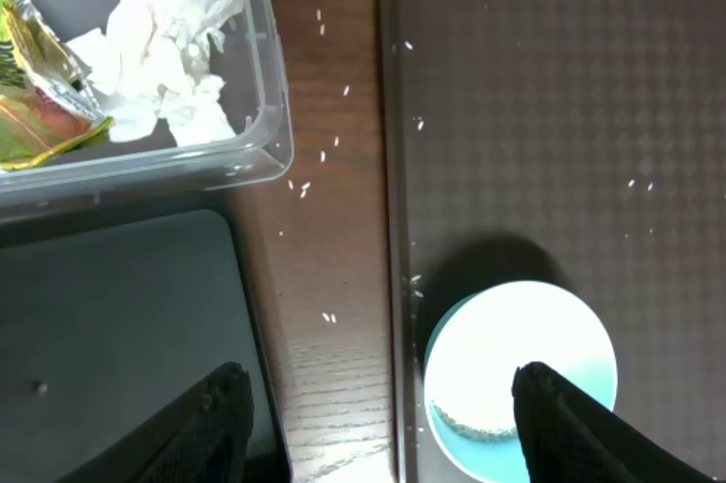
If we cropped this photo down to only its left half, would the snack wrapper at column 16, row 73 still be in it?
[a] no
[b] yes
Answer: b
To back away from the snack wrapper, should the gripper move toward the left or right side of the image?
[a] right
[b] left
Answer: a
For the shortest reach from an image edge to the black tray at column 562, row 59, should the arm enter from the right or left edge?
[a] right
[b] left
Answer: a
